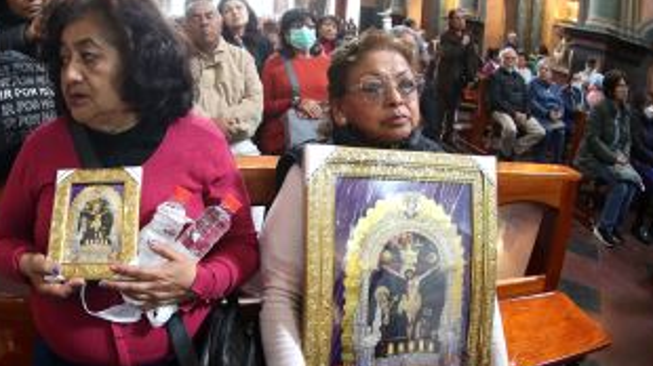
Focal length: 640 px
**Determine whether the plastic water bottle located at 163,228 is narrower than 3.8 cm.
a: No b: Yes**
a

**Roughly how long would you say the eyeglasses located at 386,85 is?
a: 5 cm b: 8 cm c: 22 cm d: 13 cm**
d

